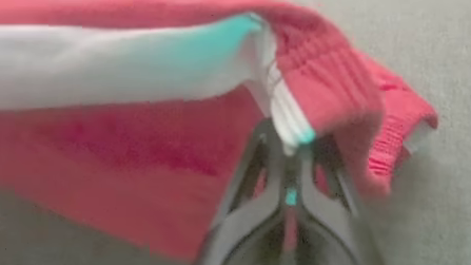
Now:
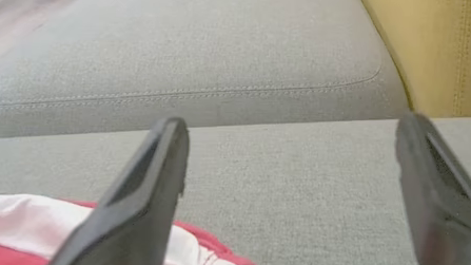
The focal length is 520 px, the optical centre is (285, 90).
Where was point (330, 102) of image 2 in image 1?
out of view
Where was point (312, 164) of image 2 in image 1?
out of view
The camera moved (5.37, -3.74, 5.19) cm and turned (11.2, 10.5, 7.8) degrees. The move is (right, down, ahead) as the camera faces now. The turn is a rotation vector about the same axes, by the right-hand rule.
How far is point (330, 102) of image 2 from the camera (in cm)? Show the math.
In image 1: out of view, so can't triangulate
Depth by eye: about 59.0 cm
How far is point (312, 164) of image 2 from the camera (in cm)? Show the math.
In image 1: out of view, so can't triangulate
Depth by eye: about 35.1 cm
